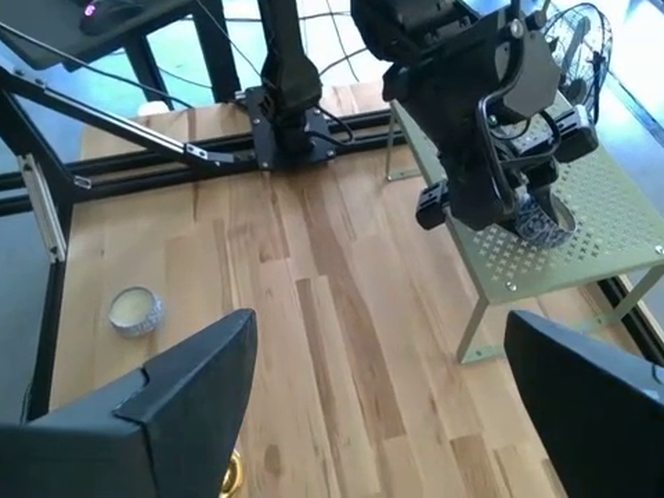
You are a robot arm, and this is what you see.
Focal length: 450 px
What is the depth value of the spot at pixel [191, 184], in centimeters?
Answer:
74 centimeters
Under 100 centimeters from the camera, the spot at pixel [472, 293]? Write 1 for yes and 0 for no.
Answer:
1
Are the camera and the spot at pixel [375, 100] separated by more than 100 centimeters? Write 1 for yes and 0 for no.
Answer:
0
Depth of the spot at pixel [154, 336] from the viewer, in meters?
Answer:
0.59 meters
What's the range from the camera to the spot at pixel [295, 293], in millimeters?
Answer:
621 millimeters
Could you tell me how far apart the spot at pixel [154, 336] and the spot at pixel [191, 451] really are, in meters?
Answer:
0.57 meters
